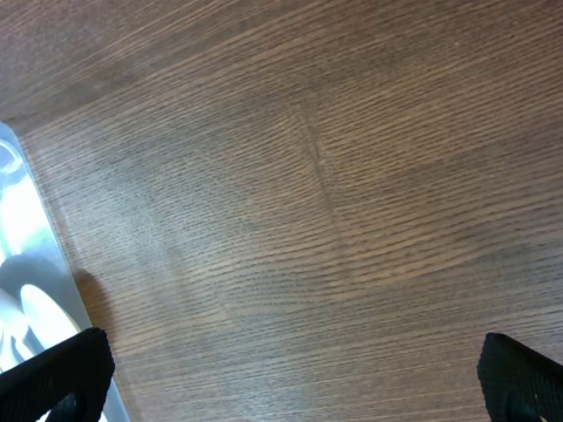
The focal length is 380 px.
Estimate depth: the point at [54, 60]. (in metres) around 0.23m
Is the distance from the camera to the point at [63, 169] smaller than the distance from the camera to the point at [462, 181]? Return a boolean. false
Distance from the point at [185, 77] to the point at [449, 237] in metres? around 0.16m
What's farther from the viewpoint: the point at [555, 140] or the point at [185, 77]? the point at [185, 77]
How far away does the point at [562, 305] sit from the point where this was shot in metres? around 0.17m
What's the camera's distance to the point at [449, 237] in metres? around 0.18m
